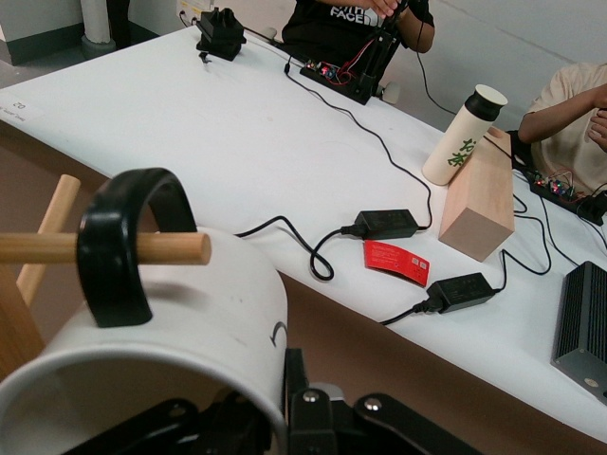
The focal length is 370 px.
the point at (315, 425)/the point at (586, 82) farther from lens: The point at (586, 82).
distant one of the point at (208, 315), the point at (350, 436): The point at (208, 315).
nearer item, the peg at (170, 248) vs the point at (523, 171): The peg at (170, 248).
